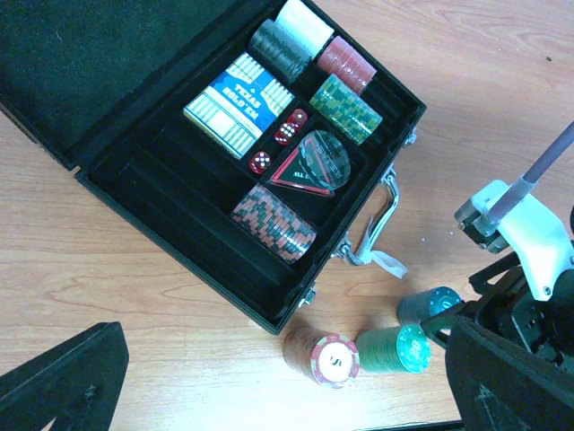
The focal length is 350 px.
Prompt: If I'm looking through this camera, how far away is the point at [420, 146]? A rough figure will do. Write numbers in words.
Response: four hundred seventeen millimetres

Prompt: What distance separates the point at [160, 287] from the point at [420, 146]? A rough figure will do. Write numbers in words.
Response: three hundred twenty-seven millimetres

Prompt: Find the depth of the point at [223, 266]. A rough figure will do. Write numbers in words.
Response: three hundred nine millimetres

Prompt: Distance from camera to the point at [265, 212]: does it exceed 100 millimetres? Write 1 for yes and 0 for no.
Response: 1

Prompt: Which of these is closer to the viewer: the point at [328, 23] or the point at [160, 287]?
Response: the point at [160, 287]

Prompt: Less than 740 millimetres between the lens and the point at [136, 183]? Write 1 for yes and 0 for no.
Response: 1

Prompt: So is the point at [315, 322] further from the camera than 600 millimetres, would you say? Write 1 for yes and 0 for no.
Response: 0

